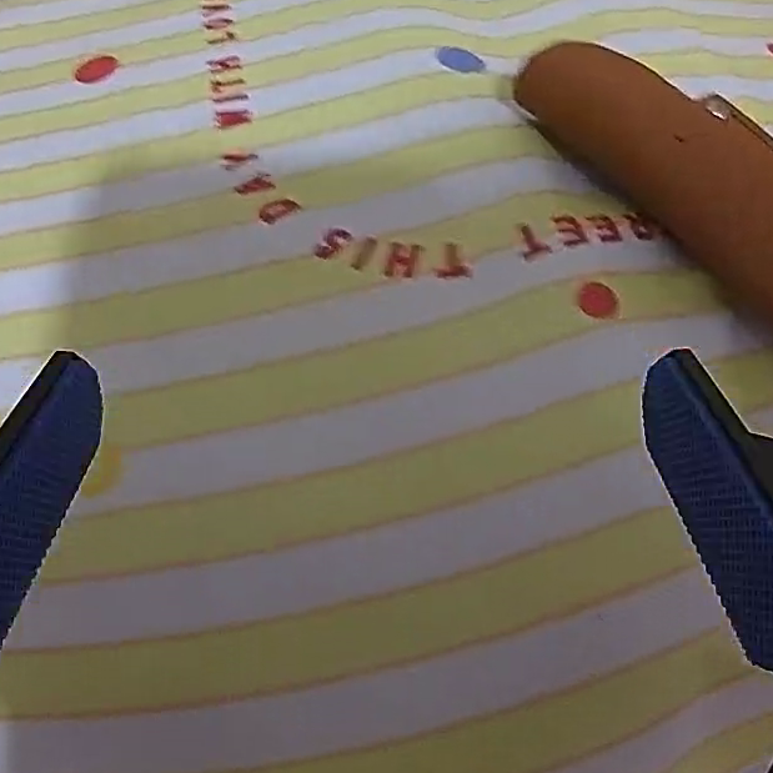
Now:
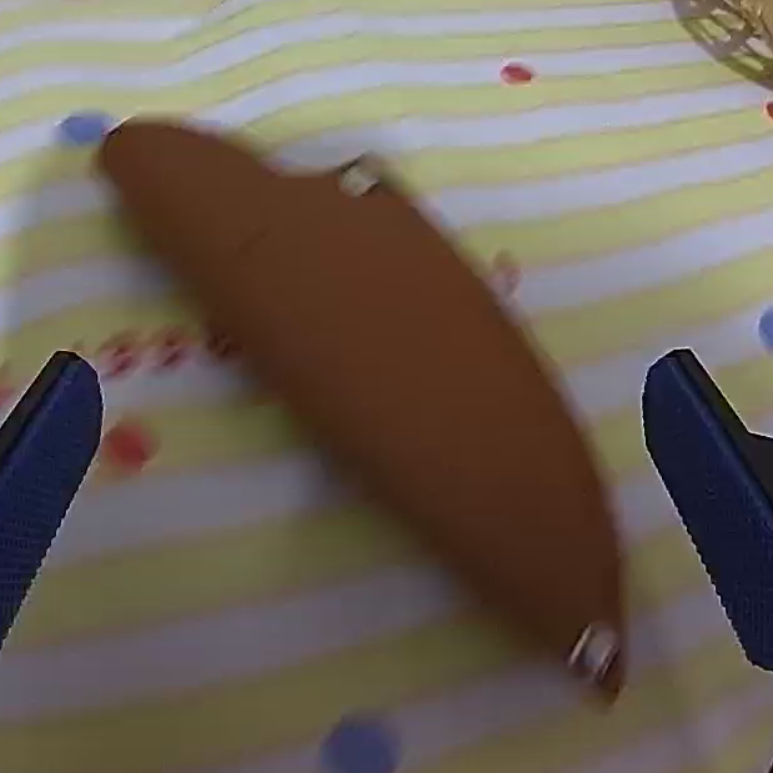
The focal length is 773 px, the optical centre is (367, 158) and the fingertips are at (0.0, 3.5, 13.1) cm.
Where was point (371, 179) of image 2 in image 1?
[724, 111]
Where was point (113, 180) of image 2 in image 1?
[514, 100]
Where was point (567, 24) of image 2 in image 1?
out of view
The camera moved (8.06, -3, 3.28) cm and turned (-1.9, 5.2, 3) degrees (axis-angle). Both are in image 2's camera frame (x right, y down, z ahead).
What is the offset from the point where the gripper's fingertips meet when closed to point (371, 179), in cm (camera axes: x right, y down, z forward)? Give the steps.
In image 1: (724, 111)
Lens distortion: too large to triangulate
Estimated depth ~ 16.8 cm
Right of the camera = (x - centre x) * depth / focal length = (371 - 367) * 16.8 / 773 = 0.1 cm
Down from the camera = (y - centre y) * depth / focal length = (179 - 158) * 16.8 / 773 = 0.5 cm
Offset = (right, down, depth) - fingertips = (0.1, 0.5, 16.8) - (0.0, 3.5, 13.1) = (0.1, -3.0, 3.7) cm
Between the fingers? no
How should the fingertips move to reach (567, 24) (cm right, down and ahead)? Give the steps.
In image 1: out of view, so can't triangulate
Estimated depth ~ 26.3 cm
Right of the camera ~ 7.1 cm
Down from the camera ~ -4.7 cm
Offset = (right, down, depth) - fingertips = (7.1, -4.7, 26.3) - (0.0, 3.5, 13.1) = (7.1, -8.2, 13.2) cm
Between the fingers? no
